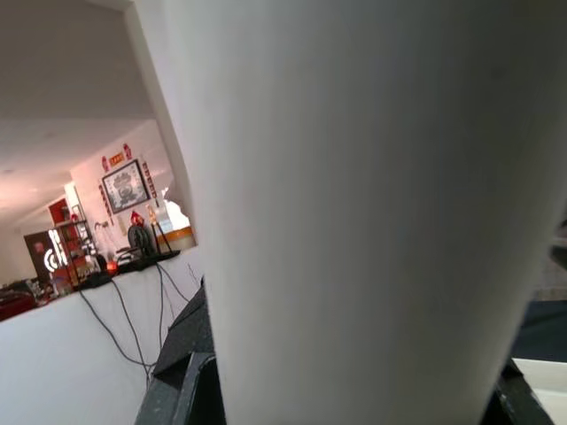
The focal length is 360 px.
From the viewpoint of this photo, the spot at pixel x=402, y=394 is 2 inches away.
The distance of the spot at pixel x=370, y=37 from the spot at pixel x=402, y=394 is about 2 inches.
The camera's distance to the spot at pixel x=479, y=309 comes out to 2 inches.
